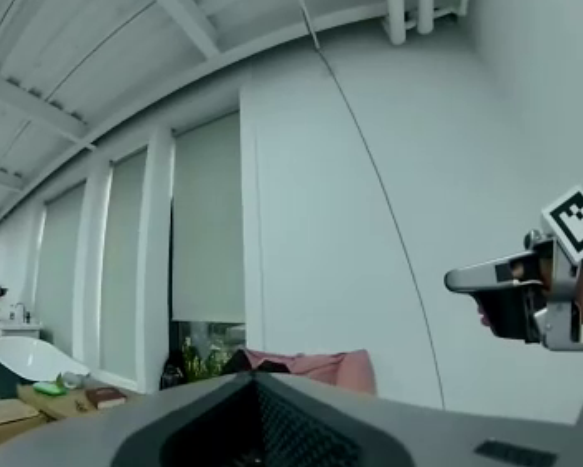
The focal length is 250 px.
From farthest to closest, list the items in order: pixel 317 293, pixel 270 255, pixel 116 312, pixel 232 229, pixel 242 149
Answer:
pixel 116 312
pixel 232 229
pixel 242 149
pixel 270 255
pixel 317 293

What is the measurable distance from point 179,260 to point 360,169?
1400 mm

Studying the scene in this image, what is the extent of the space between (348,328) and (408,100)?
1201 millimetres

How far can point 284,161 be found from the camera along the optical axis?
138.5cm

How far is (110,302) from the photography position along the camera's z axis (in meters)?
1.884

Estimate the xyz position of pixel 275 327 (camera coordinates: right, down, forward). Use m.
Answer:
(-0.072, 0.470, 1.203)

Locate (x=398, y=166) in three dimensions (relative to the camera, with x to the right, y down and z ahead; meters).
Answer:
(0.521, -0.324, 1.178)

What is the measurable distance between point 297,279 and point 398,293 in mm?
472

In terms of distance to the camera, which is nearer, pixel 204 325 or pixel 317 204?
pixel 317 204

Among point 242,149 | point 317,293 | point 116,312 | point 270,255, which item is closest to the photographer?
point 317,293

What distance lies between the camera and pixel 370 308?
108.7 centimetres

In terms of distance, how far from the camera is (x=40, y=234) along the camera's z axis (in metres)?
2.676

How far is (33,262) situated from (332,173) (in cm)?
424.4

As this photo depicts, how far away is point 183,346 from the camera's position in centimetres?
175.7

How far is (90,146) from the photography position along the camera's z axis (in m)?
2.102

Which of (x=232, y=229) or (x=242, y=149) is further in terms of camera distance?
(x=232, y=229)

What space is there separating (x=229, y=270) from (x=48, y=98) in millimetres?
2416

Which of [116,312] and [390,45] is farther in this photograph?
[116,312]

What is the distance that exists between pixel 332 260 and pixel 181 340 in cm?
140.8

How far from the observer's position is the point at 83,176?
2.350 metres

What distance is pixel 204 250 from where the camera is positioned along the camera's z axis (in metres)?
1.689

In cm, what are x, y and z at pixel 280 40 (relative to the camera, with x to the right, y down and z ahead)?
(-3.2, -127.3, 143.1)

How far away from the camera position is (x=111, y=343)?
1792 mm
